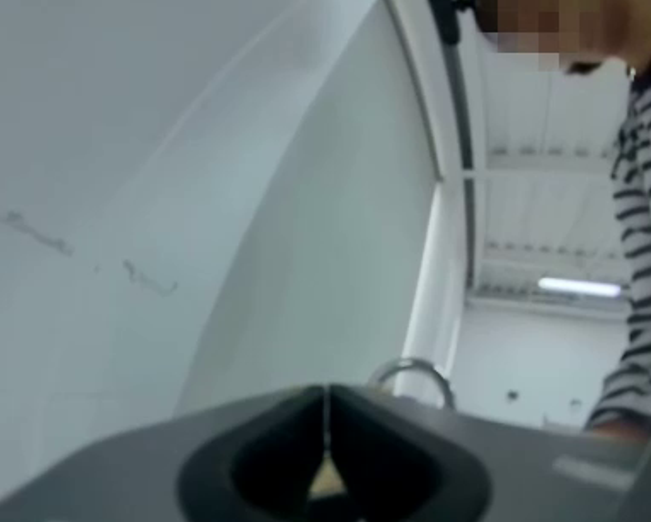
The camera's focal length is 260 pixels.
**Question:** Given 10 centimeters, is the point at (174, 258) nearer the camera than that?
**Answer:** No

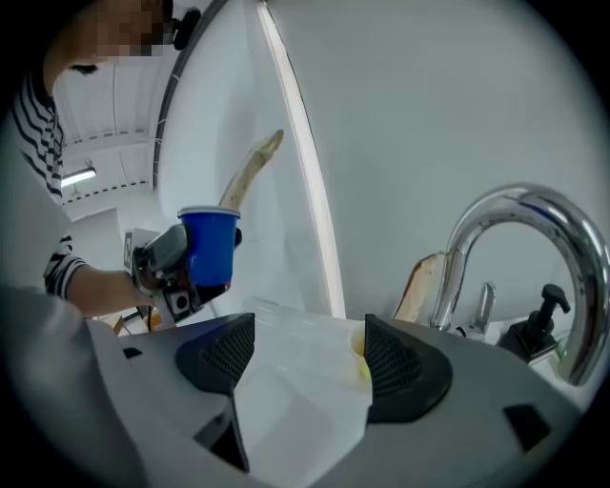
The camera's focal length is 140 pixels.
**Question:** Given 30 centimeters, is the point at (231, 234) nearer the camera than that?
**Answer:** Yes

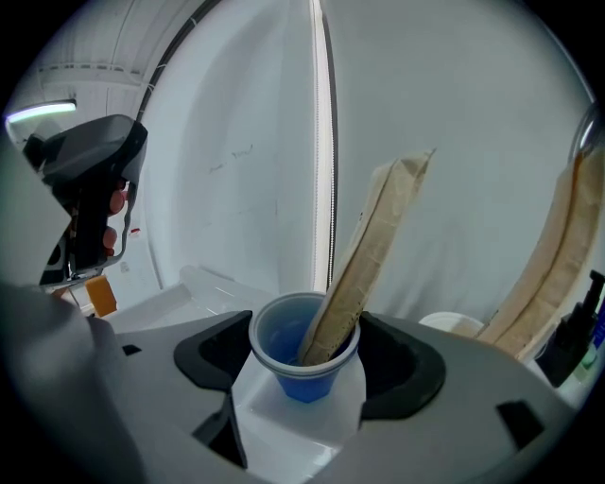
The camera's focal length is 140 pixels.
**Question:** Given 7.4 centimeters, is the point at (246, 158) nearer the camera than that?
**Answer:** No

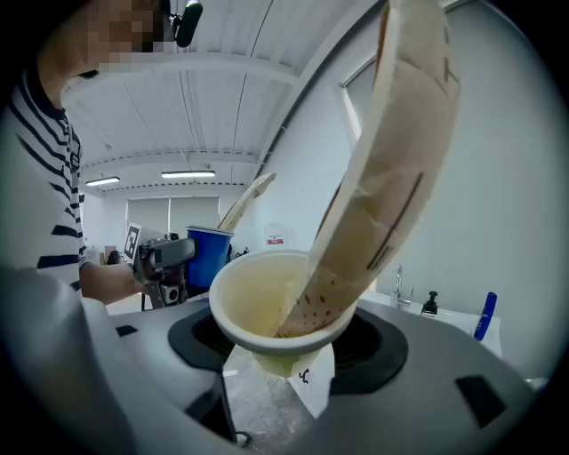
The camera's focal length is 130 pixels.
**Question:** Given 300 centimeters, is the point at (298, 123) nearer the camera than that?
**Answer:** Yes

